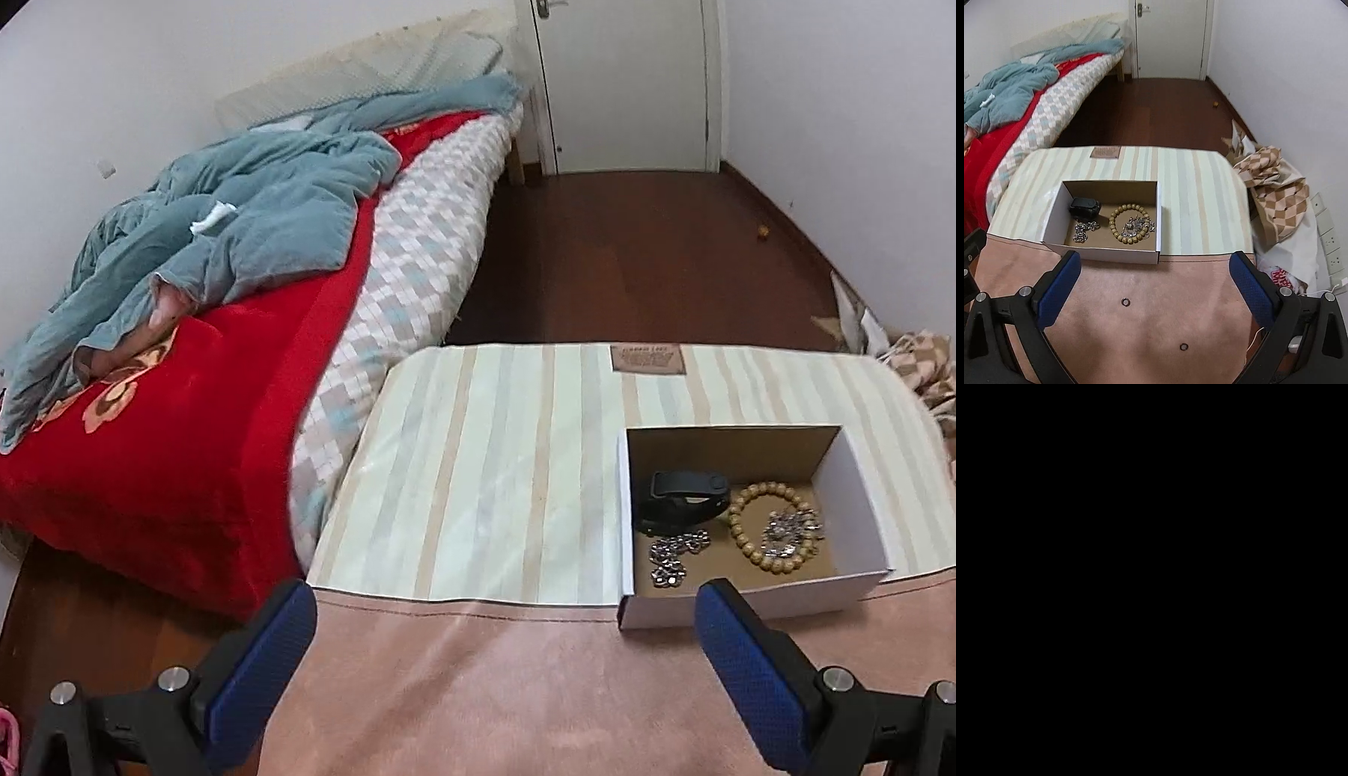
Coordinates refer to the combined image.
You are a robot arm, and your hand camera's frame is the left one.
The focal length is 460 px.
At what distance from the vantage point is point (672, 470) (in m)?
0.317

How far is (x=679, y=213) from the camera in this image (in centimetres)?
168.3

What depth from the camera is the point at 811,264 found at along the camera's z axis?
1287mm

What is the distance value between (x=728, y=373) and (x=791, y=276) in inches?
48.89

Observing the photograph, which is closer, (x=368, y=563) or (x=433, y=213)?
(x=368, y=563)

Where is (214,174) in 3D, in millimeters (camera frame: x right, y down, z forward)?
(-615, -521, 868)

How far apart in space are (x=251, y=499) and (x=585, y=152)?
229.4cm

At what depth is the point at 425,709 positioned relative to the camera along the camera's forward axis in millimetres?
249

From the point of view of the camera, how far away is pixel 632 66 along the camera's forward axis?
171.0 centimetres

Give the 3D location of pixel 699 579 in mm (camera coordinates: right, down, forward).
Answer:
(156, 132, 276)

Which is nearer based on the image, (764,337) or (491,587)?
(491,587)

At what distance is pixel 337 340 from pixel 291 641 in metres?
0.454

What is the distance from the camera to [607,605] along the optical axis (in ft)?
0.920

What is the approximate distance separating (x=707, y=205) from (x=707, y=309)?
854 mm

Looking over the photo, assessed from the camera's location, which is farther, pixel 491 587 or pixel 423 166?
pixel 423 166

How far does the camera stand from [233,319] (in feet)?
1.925

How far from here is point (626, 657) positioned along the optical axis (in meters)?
0.250
